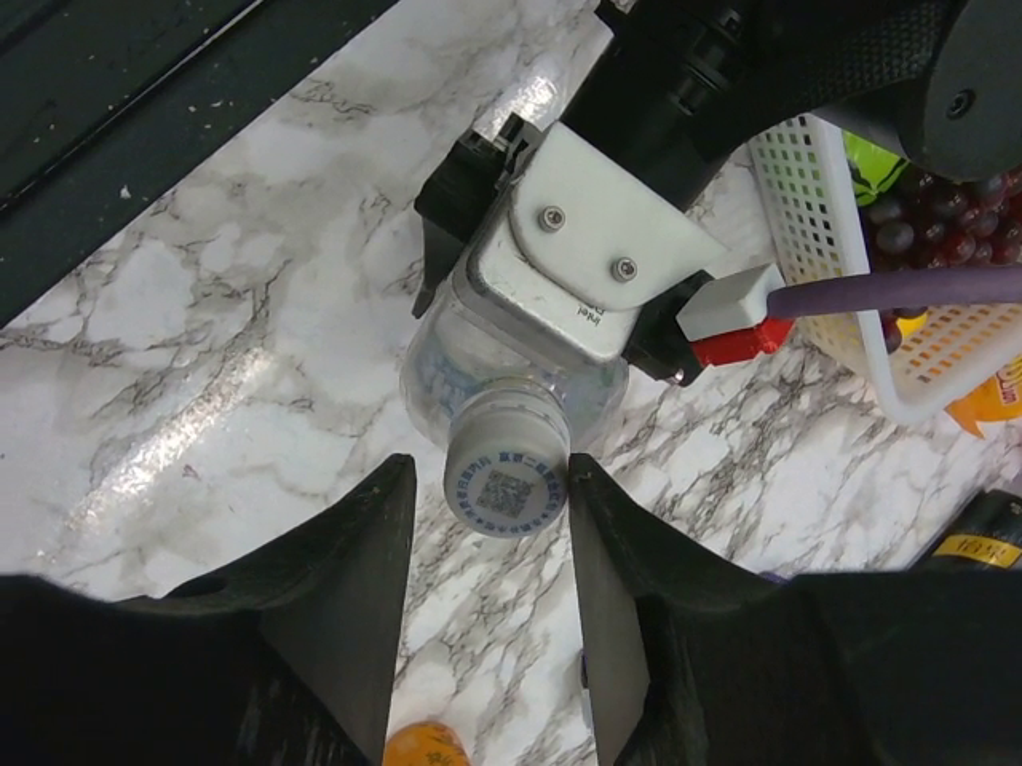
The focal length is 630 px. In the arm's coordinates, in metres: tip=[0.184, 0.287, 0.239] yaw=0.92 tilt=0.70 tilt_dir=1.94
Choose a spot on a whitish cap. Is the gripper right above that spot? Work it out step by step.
Whitish cap: pixel (505, 479)
Where the gripper would land: (489, 469)
Error right in the picture ≈ 0.001 m
Error up in the picture ≈ 0.000 m
Picture right, in the arm's axes = (cos(yaw), sin(yaw)) = (cos(0.92), sin(0.92)) = (0.606, 0.796)
Picture up, in the arm's axes = (-sin(yaw), cos(yaw)) = (-0.796, 0.606)
Move = error right × picture right + error up × picture up = 0.001 × (0.606, 0.796) + 0.000 × (-0.796, 0.606) = (0.001, 0.001) m
Goal = tip + move = (0.184, 0.287) + (0.001, 0.001) = (0.185, 0.288) m
Length of the move = √(0.001² + 0.001²) = 0.001 m
Lined up (within 0.02 m)? 0.001 < 0.02, so yes
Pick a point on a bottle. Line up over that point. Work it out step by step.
Bottle: pixel (435, 380)
Where the gripper would land: (489, 469)
Error right in the picture ≈ -0.002 m
Error up in the picture ≈ 0.012 m
Picture right, in the arm's axes = (cos(yaw), sin(yaw)) = (cos(0.92), sin(0.92)) = (0.606, 0.796)
Picture up, in the arm's axes = (-sin(yaw), cos(yaw)) = (-0.796, 0.606)
Move = error right × picture right + error up × picture up = -0.002 × (0.606, 0.796) + 0.012 × (-0.796, 0.606) = (-0.011, 0.006) m
Goal = tip + move = (0.184, 0.287) + (-0.011, 0.006) = (0.173, 0.293) m
Length of the move = √((-0.011)² + 0.006²) = 0.013 m
Lined up to begin with (within 0.02 m)? 0.013 < 0.02, so yes
